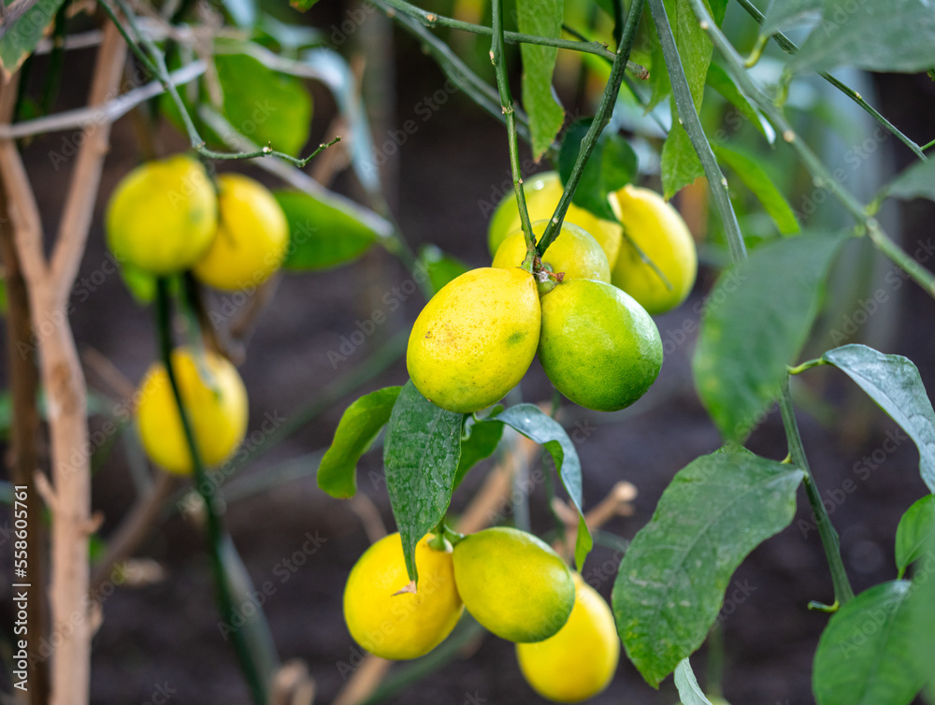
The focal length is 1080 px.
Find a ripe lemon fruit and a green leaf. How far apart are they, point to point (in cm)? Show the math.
Ripe lemon fruit: at (475, 339), depth ≈ 48.9 cm
Green leaf: at (697, 553), depth ≈ 46.9 cm
Difference in the image plane ≈ 13.3 cm
Depth difference = 48.9 - 46.9 = 2.0 cm
Straight-line distance = √(difference in the image plane² + depth difference²) = √(13.3² + 2.0²) = 13.4 cm
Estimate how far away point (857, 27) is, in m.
0.443
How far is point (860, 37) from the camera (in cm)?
44.1
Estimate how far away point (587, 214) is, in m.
0.596
